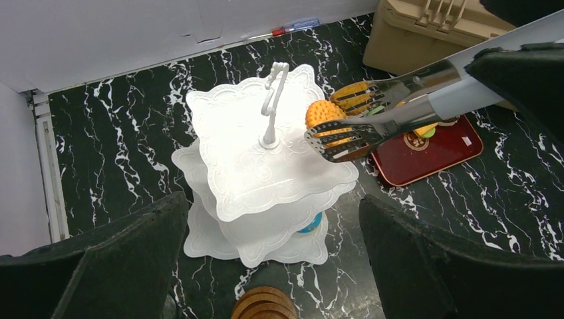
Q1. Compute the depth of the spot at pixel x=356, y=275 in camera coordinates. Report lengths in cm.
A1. 50.9 centimetres

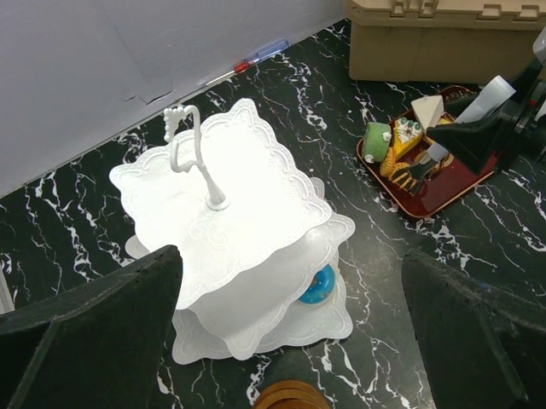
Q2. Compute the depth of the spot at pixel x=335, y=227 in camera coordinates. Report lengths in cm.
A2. 41.8 centimetres

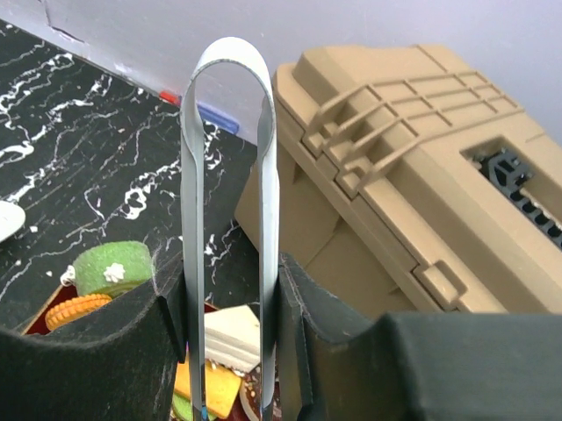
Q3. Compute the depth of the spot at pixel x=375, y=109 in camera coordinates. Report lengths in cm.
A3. 25.7 centimetres

